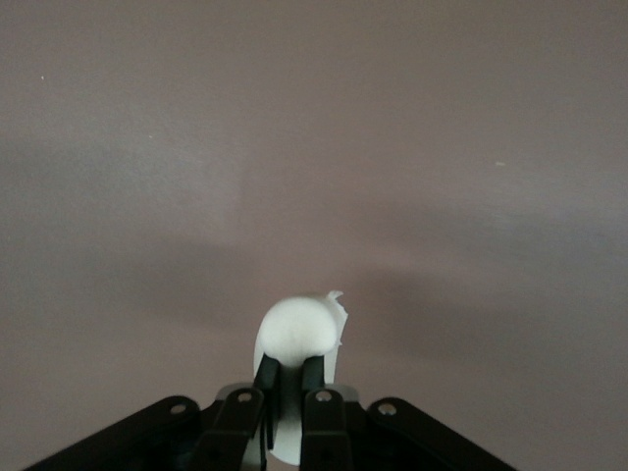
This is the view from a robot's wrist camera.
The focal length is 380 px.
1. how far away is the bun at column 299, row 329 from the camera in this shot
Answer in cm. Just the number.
14.7
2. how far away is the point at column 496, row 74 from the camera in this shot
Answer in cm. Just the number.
26.8
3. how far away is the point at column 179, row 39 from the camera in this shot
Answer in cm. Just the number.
27.2
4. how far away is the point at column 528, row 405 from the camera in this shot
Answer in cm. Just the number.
29.6
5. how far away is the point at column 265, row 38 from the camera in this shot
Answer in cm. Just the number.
27.0
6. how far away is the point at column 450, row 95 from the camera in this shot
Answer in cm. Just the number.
27.1
